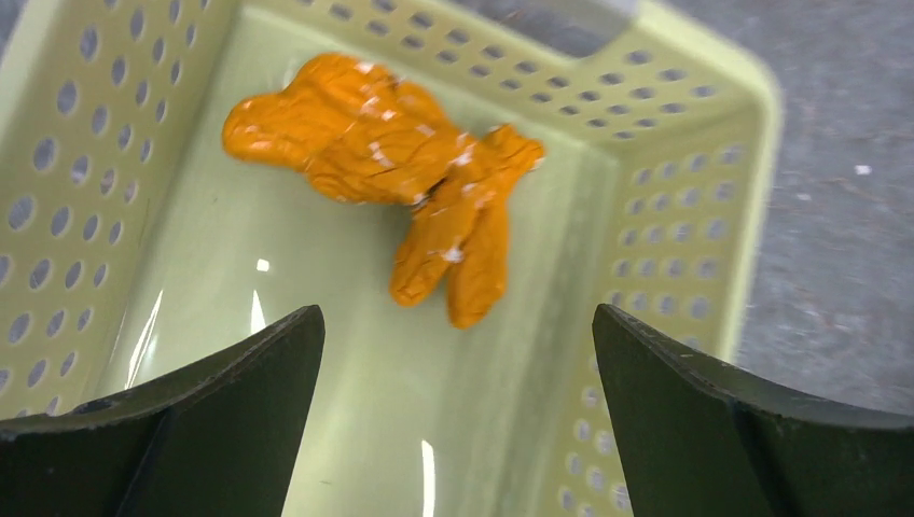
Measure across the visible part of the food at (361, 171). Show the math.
Actual size ~ 11.7 cm
Endpoints: (232, 112), (508, 239)
Size in the image = sqrt((508 - 232)**2 + (239 - 112)**2) = 304 px
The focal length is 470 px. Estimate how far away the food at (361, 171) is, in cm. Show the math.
Distance = focal length * actual size / size in the image = 470 * 11.7 / 304 = 18.1 cm
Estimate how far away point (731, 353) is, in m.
0.155
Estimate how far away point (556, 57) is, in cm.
17.5
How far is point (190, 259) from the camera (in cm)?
18.0
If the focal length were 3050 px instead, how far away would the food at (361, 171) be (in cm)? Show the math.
Distance = focal length * actual size / size in the image = 3050 * 11.7 / 304 = 117.4 cm
